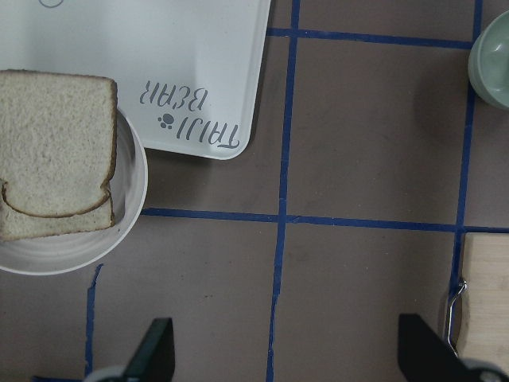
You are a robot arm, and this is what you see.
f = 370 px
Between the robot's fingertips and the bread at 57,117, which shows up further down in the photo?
the robot's fingertips
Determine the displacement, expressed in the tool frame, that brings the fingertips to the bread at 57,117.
17.9 cm to the left / 10.2 cm up / 16.1 cm forward
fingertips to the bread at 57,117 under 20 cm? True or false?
false
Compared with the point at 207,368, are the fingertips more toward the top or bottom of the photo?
top
